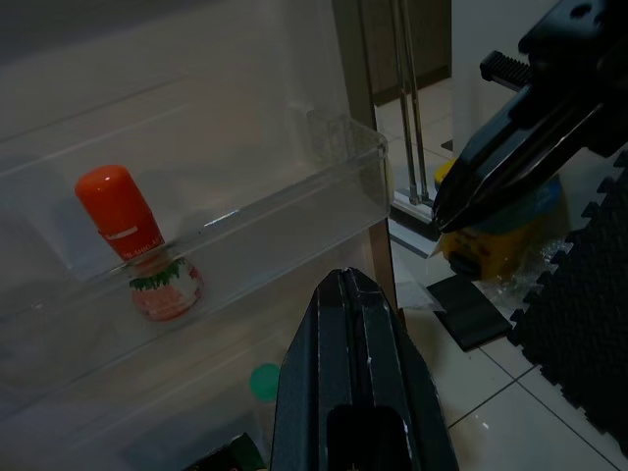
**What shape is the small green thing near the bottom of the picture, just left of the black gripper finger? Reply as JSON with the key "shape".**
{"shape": "round"}

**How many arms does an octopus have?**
An octopus has eight arms.

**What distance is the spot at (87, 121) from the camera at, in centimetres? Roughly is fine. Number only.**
26

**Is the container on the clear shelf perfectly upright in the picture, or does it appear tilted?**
It appears tilted

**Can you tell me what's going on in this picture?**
A black robotic gripper is in front of a clear plastic door shelf, which looks like part of a fridge and holds a red-orange capped bottle, with a tiled floor, a black mat and a yellow object off to the right.

